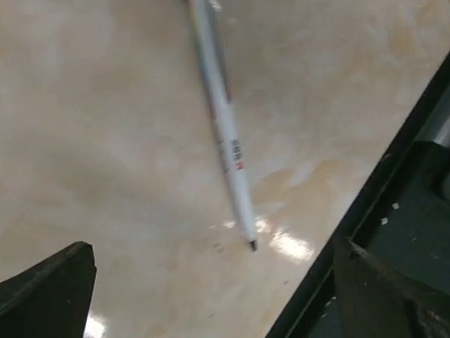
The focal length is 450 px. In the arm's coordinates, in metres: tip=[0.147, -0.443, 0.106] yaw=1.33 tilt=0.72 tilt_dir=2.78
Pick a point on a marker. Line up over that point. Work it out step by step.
Marker: at (206, 16)
Spot straight below the gripper: (196, 207)
Gap right in the picture ≈ 0.005 m
Gap up in the picture ≈ 0.093 m
Picture right, in the arm's axes = (cos(yaw), sin(yaw)) = (cos(1.33), sin(1.33)) = (0.238, 0.971)
Picture up, in the arm's axes = (-sin(yaw), cos(yaw)) = (-0.971, 0.238)
Move = gap right × picture right + gap up × picture up = 0.005 × (0.238, 0.971) + 0.093 × (-0.971, 0.238) = (-0.089, 0.027) m
New position = tip + move = (0.147, -0.443) + (-0.089, 0.027) = (0.058, -0.416) m
Length of the move = √((-0.089)² + 0.027²) = 0.093 m
Lined up before moving (within 0.02 m)? 0.093 ≥ 0.02, so no
